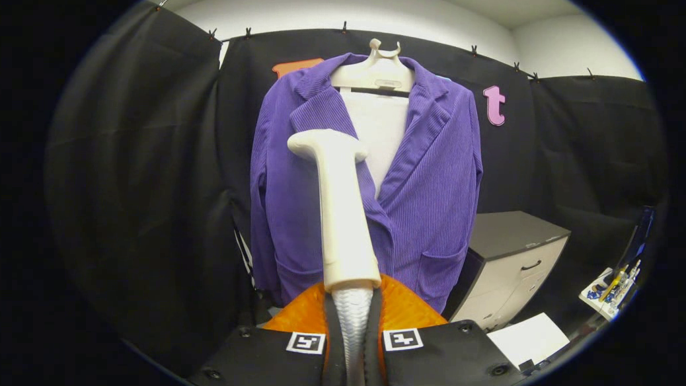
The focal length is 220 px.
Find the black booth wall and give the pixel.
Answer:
(145, 172)

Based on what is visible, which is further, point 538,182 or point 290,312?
point 538,182

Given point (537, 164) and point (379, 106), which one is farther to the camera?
point (537, 164)

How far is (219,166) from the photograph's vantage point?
38.23 inches

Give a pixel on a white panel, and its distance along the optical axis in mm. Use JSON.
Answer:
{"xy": [380, 133], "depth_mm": 368}

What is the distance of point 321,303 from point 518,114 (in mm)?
1694

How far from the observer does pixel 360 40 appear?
3.055 ft

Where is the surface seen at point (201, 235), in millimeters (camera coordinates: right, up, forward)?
(-668, -232, 842)

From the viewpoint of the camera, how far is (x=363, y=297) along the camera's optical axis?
0.096 meters

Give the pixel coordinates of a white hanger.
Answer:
(375, 73)

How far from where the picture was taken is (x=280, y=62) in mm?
941

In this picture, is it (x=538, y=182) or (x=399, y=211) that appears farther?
(x=538, y=182)

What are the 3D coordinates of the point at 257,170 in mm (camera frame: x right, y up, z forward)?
(-146, 43, 347)

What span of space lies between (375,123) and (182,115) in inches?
35.07

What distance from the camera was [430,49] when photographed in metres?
0.951

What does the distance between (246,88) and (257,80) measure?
0.075 m

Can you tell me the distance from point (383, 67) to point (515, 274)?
751mm

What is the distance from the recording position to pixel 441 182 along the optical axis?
0.374 metres

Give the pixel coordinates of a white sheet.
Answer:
(529, 338)

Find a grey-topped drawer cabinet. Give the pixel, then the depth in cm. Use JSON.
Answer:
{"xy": [512, 258], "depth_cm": 43.3}

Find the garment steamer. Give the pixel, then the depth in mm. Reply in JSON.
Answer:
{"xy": [342, 212], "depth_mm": 142}

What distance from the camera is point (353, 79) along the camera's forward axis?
36.9 cm

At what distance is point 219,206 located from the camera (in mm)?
963
